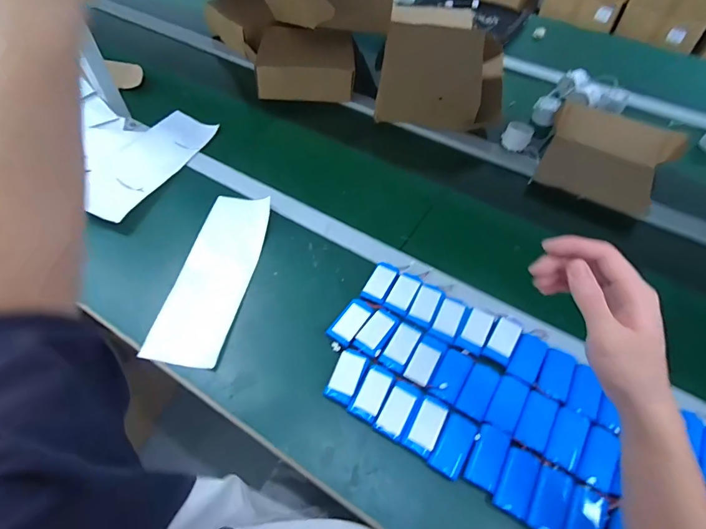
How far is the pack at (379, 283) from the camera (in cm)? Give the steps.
Opposite edges: (390, 264), (369, 301)
Actual size: about 6.3 cm
Size in the image = sqrt((390 - 369)^2 + (301 - 264)^2) = 43 px
Focal length: about 400 px
Distance = focal length * actual size / size in the image = 400 * 6.3 / 43 = 58.6 cm
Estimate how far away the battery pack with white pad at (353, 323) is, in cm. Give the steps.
Opposite edges: (365, 301), (335, 341)
Actual size: about 7.0 cm
Size in the image = sqrt((365 - 335)^2 + (341 - 301)^2) = 50 px
Distance = focal length * actual size / size in the image = 400 * 7.0 / 50 = 56.0 cm
